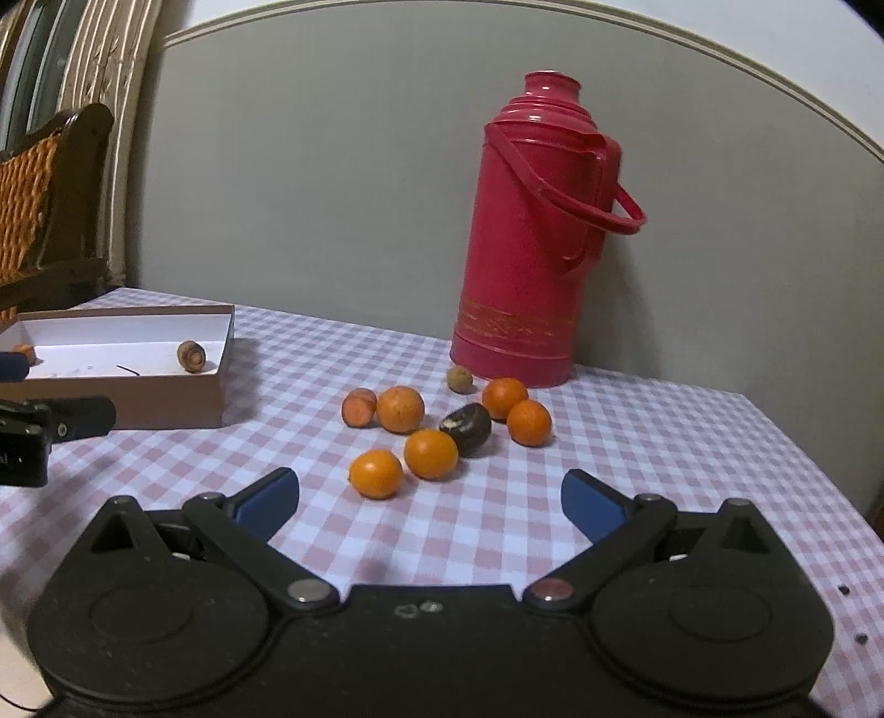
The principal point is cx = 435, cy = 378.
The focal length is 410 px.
Q1. Report the vector from the camera to the tall red thermos flask as three numbers in mm, with axes x right, y down, z forward.
A1. [102, -162, 327]

